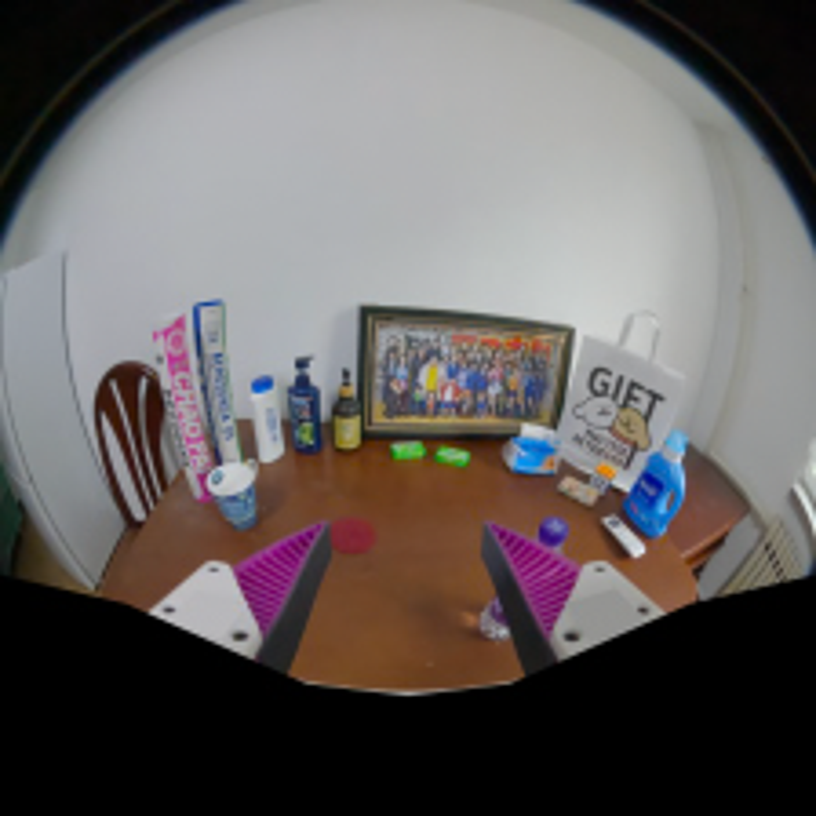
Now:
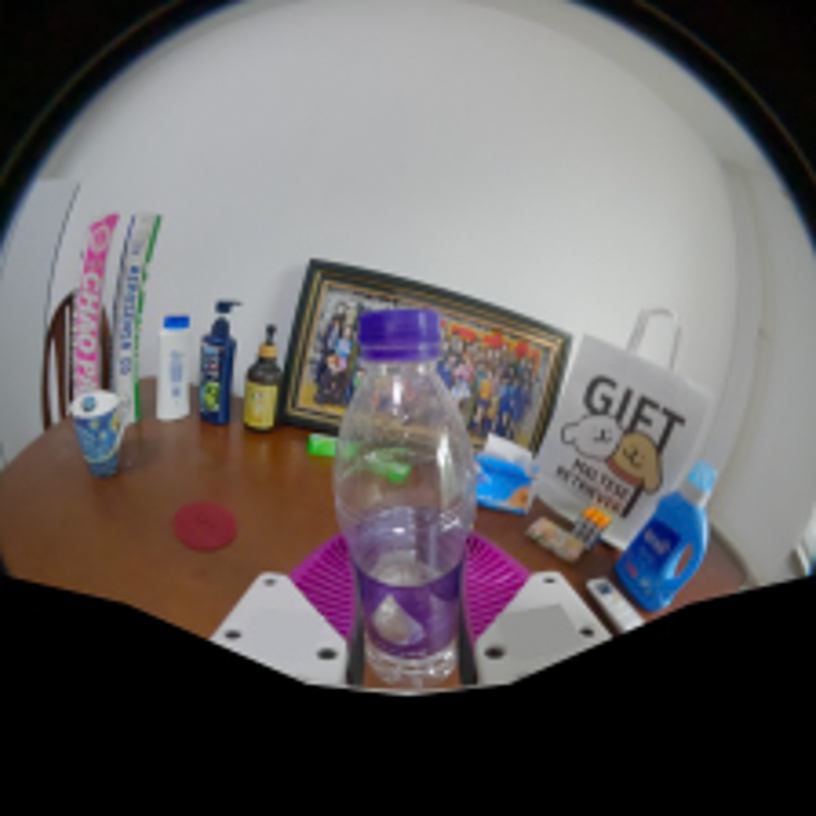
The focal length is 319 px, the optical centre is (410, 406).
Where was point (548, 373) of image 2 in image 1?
[558, 360]
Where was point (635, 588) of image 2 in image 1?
[637, 520]
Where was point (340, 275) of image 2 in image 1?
[388, 314]
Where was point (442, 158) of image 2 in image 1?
[448, 190]
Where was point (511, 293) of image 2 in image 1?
[522, 300]
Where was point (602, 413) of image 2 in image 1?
[602, 395]
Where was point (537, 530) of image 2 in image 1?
[564, 485]
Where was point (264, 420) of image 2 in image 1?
[353, 442]
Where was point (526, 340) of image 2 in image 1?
[539, 339]
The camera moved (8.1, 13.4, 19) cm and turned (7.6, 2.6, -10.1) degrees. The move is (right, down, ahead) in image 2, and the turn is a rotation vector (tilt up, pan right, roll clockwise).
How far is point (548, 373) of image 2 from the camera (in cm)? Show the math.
In image 1: (558, 360)
Lens distortion: too large to triangulate
Depth by eye ≈ 70.1 cm
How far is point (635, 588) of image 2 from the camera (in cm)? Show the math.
In image 1: (637, 520)
Lens distortion: too large to triangulate
Depth by eye ≈ 34.1 cm
